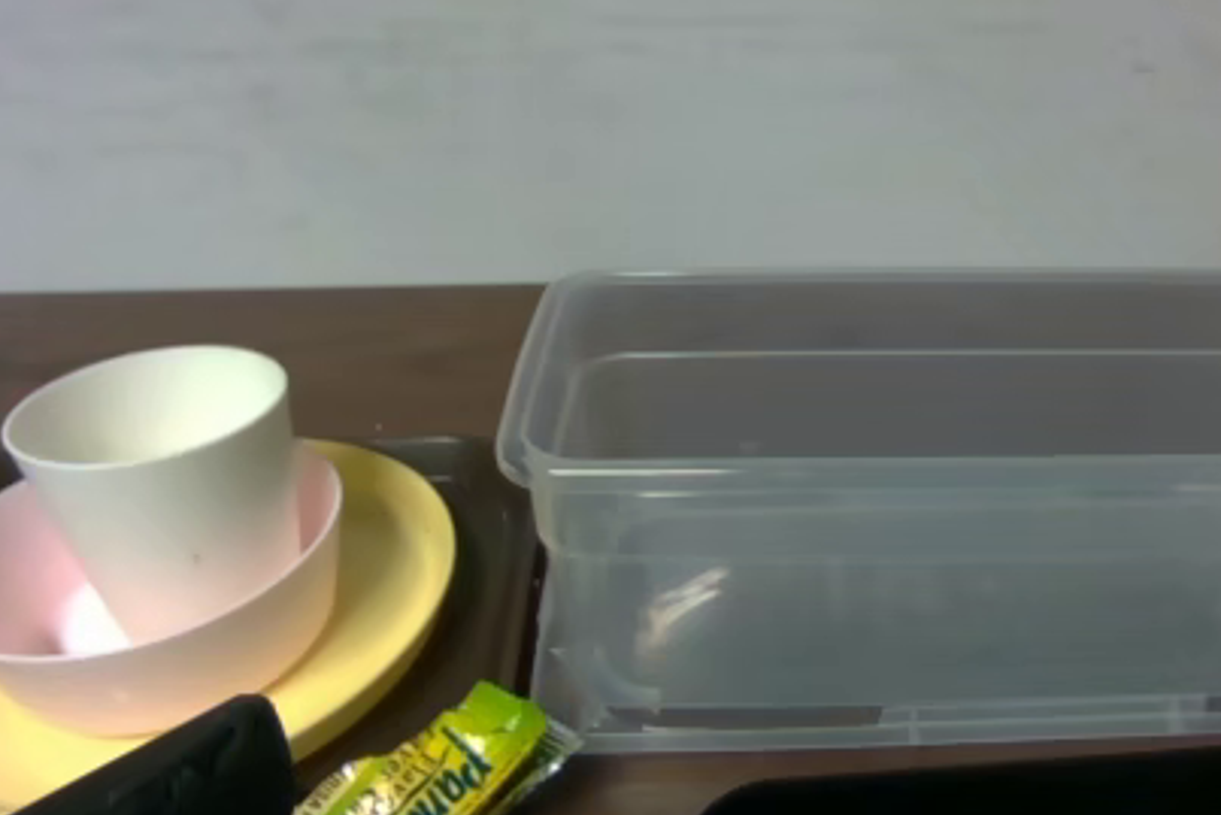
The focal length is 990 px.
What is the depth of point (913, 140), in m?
0.579
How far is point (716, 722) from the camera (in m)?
0.304
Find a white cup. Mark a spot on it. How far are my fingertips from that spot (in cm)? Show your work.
Where the fingertips would meet: at (751, 779), depth ≈ 9.5 cm
White cup: at (174, 459), depth ≈ 27.8 cm
Ahead = object depth - fingertip depth = 27.8 - 9.5 = 18.3 cm
Right of the fingertips ≈ -16.5 cm
Down from the fingertips ≈ -2.3 cm
Distance = sqrt(ahead^2 + right^2 + down^2) = sqrt(18.3^2 + (-16.5)^2 + (-2.3)^2) = 24.7 cm
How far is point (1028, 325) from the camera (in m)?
0.369
